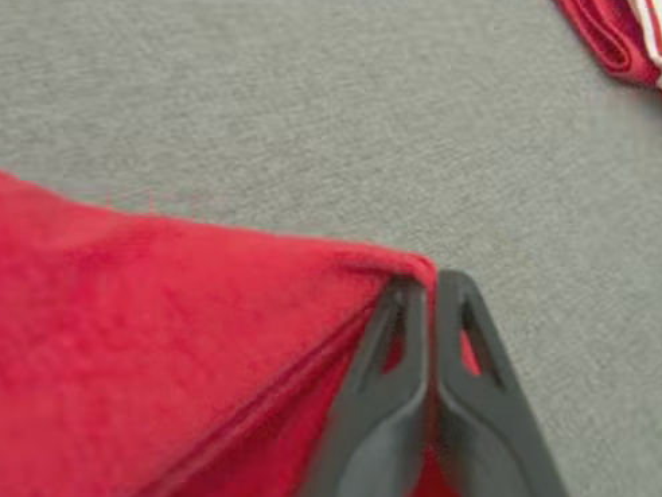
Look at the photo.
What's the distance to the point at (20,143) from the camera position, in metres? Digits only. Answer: 0.156
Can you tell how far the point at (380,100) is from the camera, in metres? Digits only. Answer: 0.203
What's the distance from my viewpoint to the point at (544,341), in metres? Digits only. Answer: 0.182
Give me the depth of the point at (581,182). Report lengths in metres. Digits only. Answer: 0.219
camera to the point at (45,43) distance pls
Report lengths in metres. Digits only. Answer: 0.173
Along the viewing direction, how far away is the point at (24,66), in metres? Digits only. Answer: 0.167
